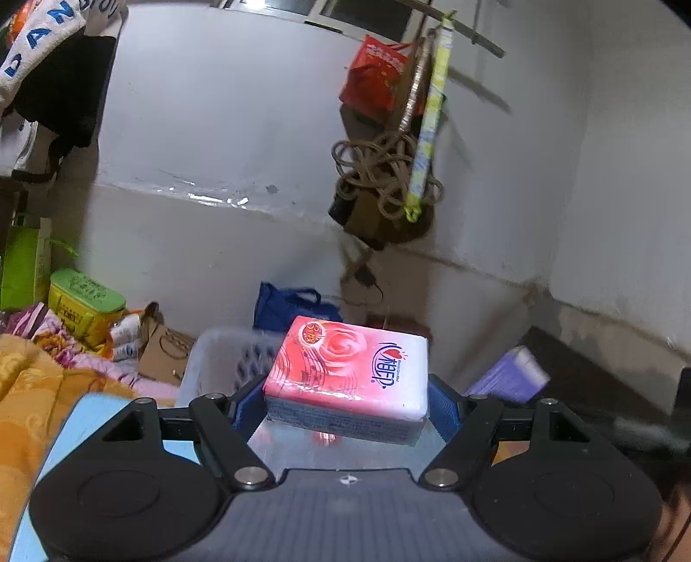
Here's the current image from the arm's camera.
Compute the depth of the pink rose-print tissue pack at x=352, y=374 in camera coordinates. 5.2 inches
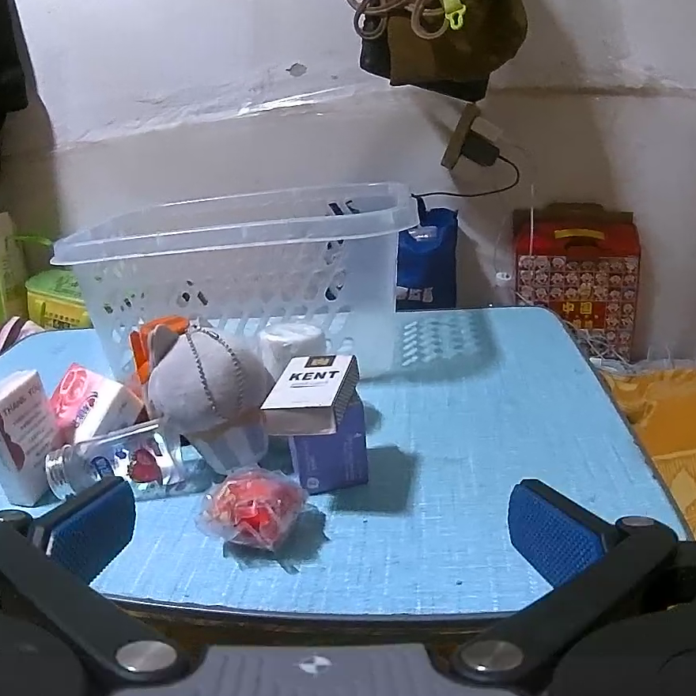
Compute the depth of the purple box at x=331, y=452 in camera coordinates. 12.1 inches
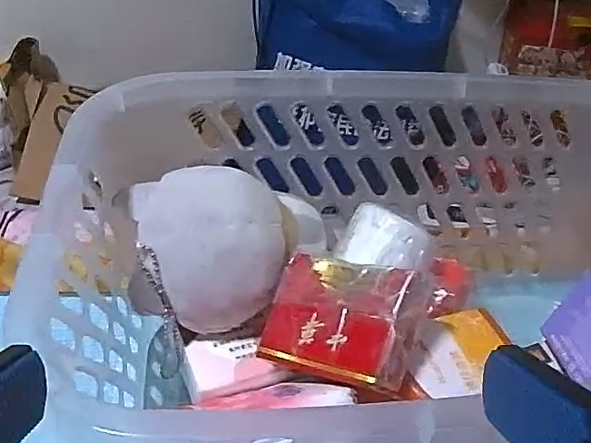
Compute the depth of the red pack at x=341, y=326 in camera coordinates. 9.7 inches
